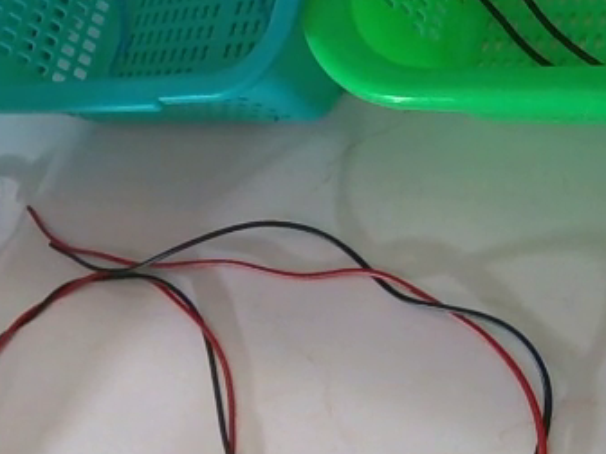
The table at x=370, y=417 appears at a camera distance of 33.1 centimeters.
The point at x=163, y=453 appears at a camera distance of 37.9 centimeters.
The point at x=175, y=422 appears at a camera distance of 38.1 centimeters.
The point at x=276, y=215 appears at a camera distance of 39.3 centimeters.
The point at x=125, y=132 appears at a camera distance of 47.3 centimeters.
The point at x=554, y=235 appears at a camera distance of 31.9 centimeters.
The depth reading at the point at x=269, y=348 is 36.8 centimeters.
